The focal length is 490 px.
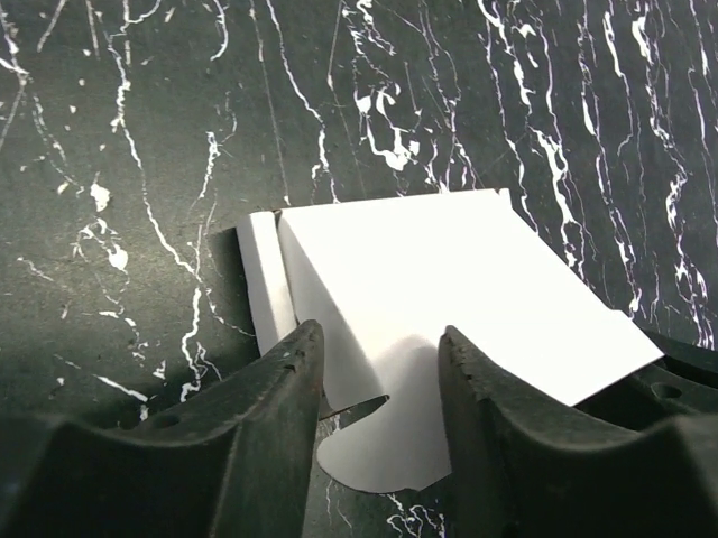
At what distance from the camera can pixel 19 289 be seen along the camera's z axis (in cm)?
15.6

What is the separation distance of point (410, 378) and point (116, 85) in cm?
14.6

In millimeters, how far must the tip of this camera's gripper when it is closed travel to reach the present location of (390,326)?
11

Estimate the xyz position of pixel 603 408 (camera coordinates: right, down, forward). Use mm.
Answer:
(101, 58, 194)

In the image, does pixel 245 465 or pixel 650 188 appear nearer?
pixel 245 465

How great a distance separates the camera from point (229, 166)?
0.645ft

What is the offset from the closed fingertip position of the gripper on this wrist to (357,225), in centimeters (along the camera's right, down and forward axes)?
(-0.7, -3.6, 3.8)

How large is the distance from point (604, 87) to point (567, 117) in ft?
0.205

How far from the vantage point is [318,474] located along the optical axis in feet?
0.656

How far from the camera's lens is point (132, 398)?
6.65 inches

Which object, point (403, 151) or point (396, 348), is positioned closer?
point (396, 348)

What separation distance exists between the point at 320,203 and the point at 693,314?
35.7cm

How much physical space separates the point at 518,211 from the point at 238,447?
0.256 metres

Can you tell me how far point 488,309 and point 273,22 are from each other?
154 millimetres

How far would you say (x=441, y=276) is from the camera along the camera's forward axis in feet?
0.601

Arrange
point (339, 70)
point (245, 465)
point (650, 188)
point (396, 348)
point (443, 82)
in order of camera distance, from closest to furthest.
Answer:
point (245, 465)
point (396, 348)
point (339, 70)
point (443, 82)
point (650, 188)

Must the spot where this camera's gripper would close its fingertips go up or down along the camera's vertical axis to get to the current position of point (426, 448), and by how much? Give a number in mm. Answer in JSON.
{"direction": "down", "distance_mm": 34}

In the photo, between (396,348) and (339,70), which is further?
(339,70)

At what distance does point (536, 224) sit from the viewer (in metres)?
0.295

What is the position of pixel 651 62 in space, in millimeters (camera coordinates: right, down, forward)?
(254, -180, 404)

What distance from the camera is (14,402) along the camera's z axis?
0.498 feet

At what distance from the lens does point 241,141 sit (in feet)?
0.658

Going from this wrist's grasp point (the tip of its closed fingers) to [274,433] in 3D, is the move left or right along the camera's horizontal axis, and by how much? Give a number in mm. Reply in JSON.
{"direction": "left", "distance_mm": 20}

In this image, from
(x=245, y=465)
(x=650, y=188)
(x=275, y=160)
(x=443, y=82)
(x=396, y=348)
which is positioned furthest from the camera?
(x=650, y=188)

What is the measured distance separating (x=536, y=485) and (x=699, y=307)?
17.67 inches

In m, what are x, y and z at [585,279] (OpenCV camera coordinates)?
(0.151, 0.007, 0.315)

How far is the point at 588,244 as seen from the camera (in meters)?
0.321
